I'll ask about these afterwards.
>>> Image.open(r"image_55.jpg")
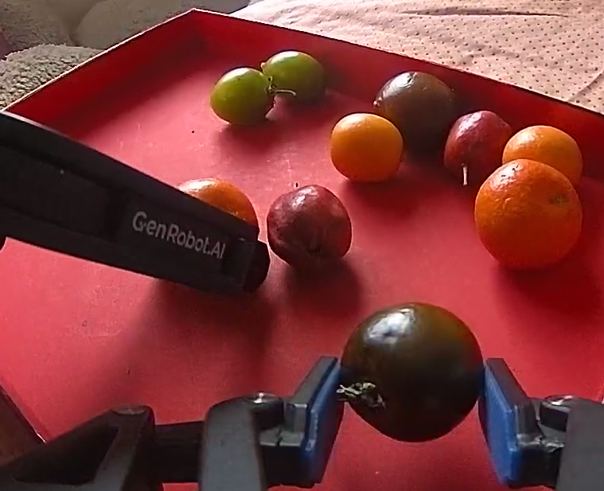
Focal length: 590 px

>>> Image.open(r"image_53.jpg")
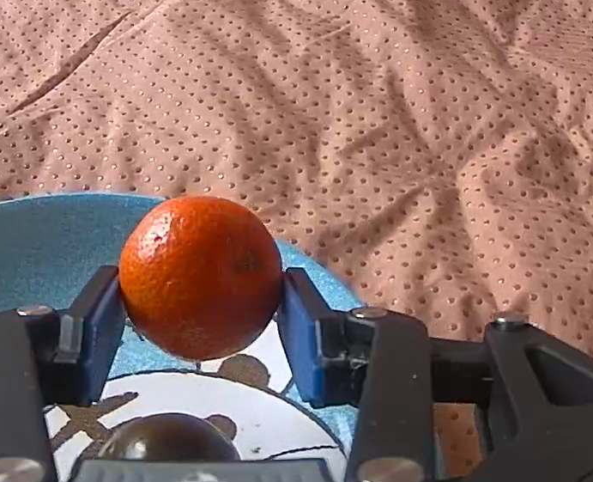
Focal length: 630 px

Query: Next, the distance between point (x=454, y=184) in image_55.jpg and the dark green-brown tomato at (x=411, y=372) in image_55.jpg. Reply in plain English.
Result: approx 14.9 cm
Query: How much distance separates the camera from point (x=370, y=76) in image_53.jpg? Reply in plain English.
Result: Roughly 28.8 cm from the viewpoint.
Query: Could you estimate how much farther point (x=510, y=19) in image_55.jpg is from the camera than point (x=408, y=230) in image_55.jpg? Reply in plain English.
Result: About 13.1 cm further away.
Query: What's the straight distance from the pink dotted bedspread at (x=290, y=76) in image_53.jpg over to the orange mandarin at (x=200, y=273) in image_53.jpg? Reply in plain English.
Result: About 17.7 cm, straight-line.
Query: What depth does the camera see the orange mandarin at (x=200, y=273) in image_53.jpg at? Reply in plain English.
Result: 12.8 cm from the camera.
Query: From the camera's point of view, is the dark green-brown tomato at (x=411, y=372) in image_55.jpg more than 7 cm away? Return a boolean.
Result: true
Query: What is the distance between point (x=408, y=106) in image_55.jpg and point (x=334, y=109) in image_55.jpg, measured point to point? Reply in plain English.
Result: About 6.2 cm apart.
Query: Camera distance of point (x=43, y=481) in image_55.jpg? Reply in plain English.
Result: The depth is 7.5 cm.
